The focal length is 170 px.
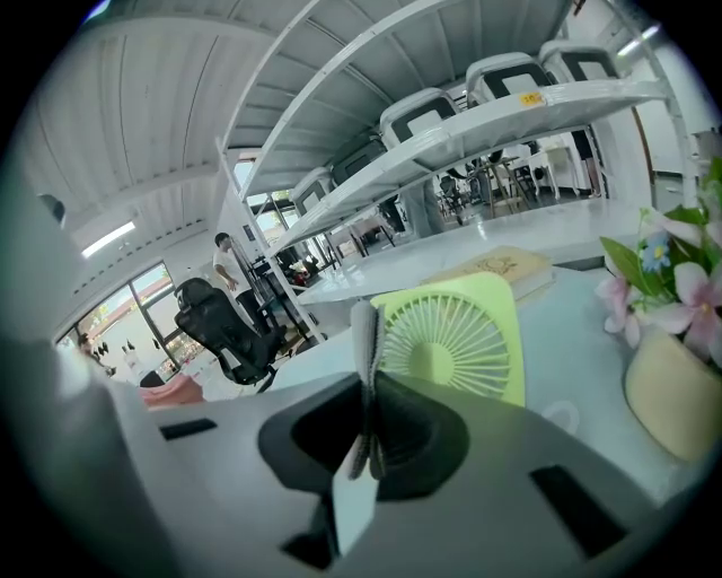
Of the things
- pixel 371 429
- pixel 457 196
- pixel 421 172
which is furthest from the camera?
pixel 457 196

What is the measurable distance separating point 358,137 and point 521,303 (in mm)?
852

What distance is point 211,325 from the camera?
84.8 cm

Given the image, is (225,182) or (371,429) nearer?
(371,429)

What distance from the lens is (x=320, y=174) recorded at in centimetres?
75.9

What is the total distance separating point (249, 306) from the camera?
2031 millimetres

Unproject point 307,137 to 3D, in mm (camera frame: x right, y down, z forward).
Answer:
(-315, -783, 690)

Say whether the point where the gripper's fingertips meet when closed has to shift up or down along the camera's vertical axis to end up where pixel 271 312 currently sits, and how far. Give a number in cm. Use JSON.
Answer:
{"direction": "down", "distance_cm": 15.5}

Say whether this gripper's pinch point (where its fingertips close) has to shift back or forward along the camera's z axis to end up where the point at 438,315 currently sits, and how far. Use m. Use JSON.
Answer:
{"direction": "forward", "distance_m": 0.022}

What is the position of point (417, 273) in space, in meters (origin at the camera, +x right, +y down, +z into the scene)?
(0.176, -0.045, 0.579)

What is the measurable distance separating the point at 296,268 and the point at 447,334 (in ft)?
15.587

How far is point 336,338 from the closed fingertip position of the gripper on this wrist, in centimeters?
30.7

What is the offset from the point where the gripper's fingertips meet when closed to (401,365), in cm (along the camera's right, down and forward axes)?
(3.7, 1.7, 3.5)

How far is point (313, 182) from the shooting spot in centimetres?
78.4

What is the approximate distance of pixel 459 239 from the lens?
2.348 ft

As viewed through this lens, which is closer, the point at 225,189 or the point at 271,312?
the point at 271,312

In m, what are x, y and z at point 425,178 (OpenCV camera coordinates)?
(0.339, -0.627, 0.862)

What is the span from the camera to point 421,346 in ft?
0.431

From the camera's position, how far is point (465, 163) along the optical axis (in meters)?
0.725

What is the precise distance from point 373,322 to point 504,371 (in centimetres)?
9.9

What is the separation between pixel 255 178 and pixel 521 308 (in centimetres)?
122.4

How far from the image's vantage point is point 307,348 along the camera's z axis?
1768 mm

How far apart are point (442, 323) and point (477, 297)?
0.033 meters

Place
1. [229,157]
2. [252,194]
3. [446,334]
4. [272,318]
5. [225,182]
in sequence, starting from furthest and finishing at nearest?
[225,182], [229,157], [272,318], [252,194], [446,334]

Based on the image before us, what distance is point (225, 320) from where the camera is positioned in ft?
2.903

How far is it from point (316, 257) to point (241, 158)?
3.826m

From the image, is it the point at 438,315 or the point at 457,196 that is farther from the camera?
the point at 457,196
